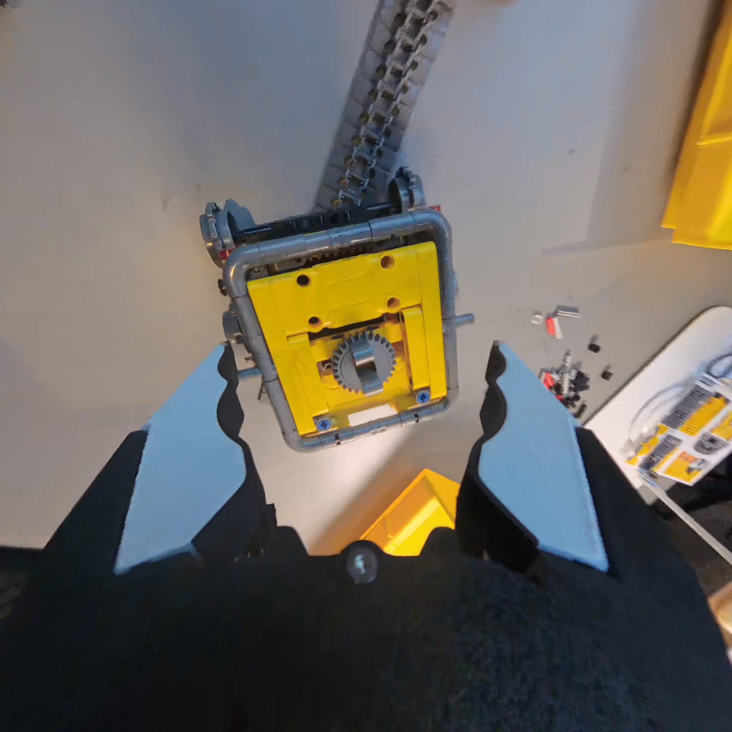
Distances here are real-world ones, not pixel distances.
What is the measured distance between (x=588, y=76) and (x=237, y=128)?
0.226 m

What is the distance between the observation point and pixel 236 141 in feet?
0.592

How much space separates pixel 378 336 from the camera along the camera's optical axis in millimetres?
127

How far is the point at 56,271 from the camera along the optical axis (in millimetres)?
191

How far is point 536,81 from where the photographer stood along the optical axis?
196 millimetres

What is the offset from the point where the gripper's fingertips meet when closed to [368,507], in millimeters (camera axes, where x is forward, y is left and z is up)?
(183, -3, -169)

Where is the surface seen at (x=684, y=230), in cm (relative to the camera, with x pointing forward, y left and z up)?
(22.3, -23.1, 9.9)

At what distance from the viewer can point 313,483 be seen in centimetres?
30.6

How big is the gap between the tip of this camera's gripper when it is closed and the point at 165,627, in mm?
124

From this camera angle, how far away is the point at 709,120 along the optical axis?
19.8cm

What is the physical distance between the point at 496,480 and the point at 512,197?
227mm

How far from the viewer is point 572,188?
0.229 meters

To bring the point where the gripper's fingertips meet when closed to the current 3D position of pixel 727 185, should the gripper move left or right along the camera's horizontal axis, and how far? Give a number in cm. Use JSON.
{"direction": "right", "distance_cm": 23.1}

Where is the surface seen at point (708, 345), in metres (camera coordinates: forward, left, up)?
(0.317, -0.354, 0.021)

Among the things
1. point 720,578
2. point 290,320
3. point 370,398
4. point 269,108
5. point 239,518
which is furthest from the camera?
point 720,578

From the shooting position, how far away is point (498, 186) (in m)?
0.218

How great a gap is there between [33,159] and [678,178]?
1.388 feet

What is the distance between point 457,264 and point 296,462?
22.5 centimetres

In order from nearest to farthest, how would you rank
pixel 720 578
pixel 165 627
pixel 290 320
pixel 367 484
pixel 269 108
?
pixel 165 627 → pixel 290 320 → pixel 269 108 → pixel 367 484 → pixel 720 578

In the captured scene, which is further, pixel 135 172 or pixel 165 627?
pixel 135 172

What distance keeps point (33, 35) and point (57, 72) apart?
0.046 feet

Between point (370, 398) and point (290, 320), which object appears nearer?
point (290, 320)

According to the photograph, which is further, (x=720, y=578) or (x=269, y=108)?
(x=720, y=578)

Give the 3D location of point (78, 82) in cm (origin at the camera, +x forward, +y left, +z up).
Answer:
(15.8, 14.8, 14.6)

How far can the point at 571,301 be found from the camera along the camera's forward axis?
0.886 ft

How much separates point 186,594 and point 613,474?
0.090m

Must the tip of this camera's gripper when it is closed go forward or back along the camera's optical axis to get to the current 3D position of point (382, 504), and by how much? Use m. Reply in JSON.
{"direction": "forward", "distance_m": 0.185}
